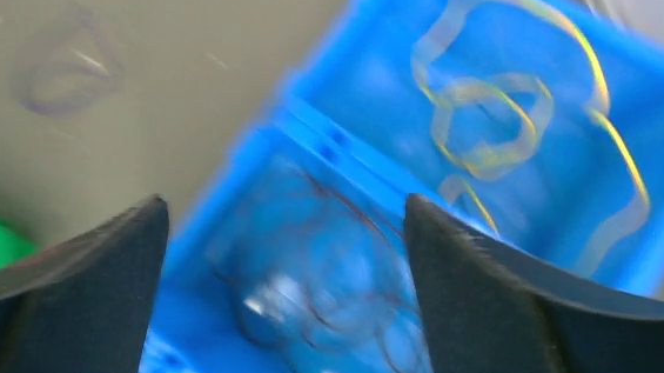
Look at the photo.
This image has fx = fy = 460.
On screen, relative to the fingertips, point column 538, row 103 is higher.
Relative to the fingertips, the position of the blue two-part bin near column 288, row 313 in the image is lower.
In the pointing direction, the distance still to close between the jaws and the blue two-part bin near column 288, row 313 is 0.04 meters.
